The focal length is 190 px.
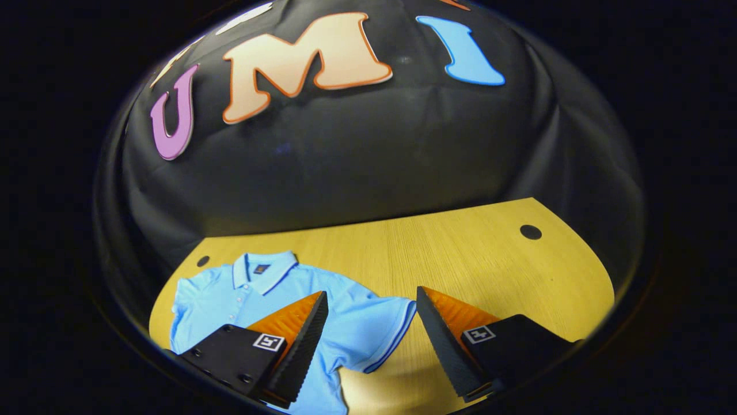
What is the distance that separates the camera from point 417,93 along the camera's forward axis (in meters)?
0.28

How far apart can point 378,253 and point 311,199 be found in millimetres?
195

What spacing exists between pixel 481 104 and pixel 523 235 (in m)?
0.32

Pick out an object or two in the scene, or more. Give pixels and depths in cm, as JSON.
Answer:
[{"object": "shirt", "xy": [253, 294], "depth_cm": 26.0}]

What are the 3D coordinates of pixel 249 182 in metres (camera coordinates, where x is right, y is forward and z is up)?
(-0.274, 0.354, 0.078)

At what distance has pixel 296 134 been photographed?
311 mm

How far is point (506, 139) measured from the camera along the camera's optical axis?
31.7cm

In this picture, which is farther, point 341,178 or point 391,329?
point 341,178

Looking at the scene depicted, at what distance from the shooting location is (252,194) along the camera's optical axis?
371mm

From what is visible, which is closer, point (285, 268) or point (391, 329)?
point (391, 329)

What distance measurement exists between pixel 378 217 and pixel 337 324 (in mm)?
273

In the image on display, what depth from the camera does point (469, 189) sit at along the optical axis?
0.39 m

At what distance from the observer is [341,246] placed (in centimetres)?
35.4

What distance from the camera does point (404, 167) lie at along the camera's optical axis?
357 millimetres

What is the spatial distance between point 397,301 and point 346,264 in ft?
0.40

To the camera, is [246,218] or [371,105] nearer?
[371,105]

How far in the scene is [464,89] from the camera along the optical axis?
264 mm

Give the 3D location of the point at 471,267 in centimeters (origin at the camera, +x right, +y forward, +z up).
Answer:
(15.7, 23.9, -9.5)
